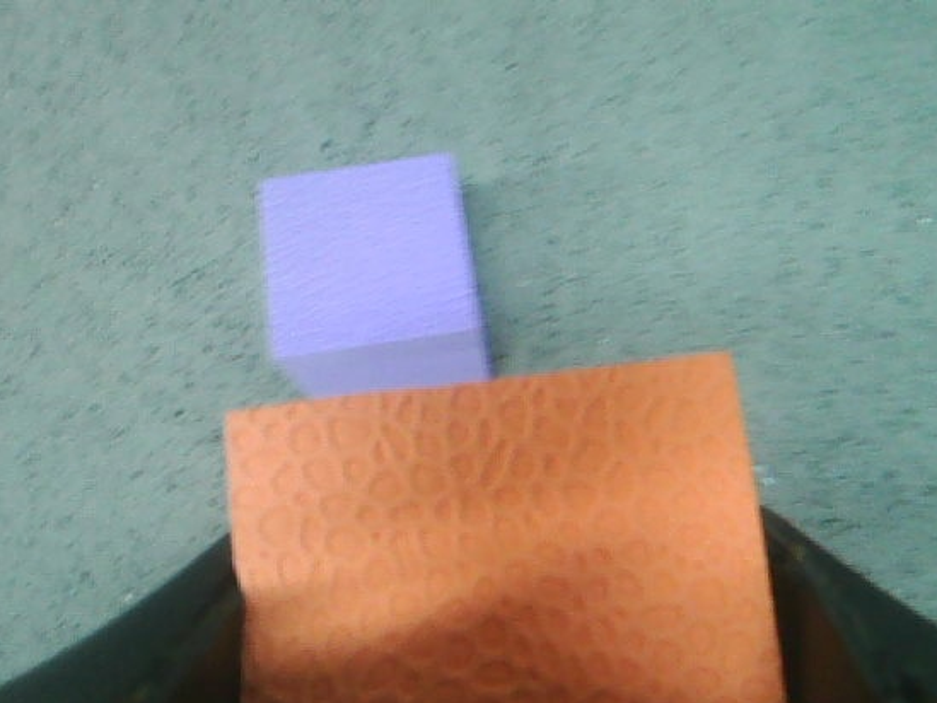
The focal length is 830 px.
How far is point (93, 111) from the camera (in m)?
0.342
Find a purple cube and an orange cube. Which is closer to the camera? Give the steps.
Purple cube: at (372, 273), depth ≈ 24.5 cm
Orange cube: at (497, 563), depth ≈ 9.4 cm
Comparison: 9.4 < 24.5
Closer: orange cube
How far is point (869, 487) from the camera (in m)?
0.277
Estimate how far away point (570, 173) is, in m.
0.320
